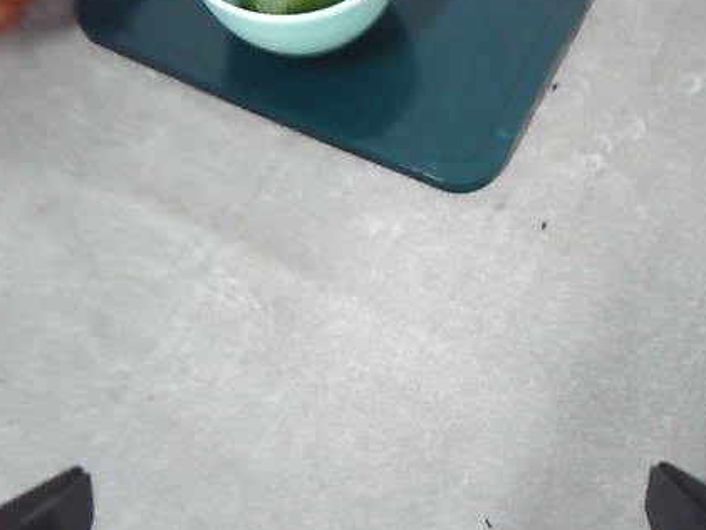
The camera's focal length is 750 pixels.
i need the depth for the round teal ceramic bowl
Answer: 15.3 inches from the camera.
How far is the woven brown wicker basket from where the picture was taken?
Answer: I can't find the woven brown wicker basket in this picture.
Find a dark rectangular tray. Give the pixel, then the depth in inches.
Answer: (x=473, y=59), 16.9 inches
